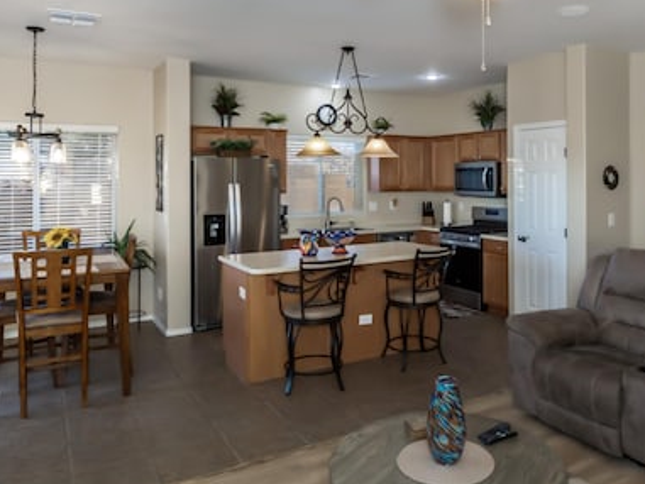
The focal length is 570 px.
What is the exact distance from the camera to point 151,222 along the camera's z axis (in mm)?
6358

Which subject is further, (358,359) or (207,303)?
(207,303)

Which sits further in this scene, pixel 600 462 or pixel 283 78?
pixel 283 78

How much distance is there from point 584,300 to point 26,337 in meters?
3.72

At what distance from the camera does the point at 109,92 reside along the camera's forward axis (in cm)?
607

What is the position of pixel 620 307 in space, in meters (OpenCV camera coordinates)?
(1.93, 0.42, 3.56)

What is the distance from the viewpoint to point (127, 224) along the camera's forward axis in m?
6.27

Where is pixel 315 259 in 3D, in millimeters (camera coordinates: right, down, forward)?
(-40, 127, 4300)

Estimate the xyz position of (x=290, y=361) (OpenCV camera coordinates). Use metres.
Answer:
(-0.22, 0.86, 4.24)

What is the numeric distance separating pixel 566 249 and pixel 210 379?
3353 millimetres

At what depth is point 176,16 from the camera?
13.6 feet

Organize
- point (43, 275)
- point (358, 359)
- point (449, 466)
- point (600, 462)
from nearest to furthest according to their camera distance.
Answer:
point (449, 466) < point (600, 462) < point (43, 275) < point (358, 359)

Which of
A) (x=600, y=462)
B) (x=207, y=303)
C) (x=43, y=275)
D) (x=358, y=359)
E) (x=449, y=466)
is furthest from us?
(x=207, y=303)

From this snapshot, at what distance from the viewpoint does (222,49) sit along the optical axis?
5187 mm

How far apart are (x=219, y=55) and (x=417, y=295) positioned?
9.52 ft

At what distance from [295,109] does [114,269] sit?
3554mm

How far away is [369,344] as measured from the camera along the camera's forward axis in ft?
16.2

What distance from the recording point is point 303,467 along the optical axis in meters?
3.13

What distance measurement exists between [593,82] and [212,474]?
436 centimetres

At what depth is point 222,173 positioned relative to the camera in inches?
234

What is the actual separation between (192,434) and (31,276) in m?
1.51

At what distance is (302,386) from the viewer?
169 inches

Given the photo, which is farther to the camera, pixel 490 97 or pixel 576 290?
pixel 490 97
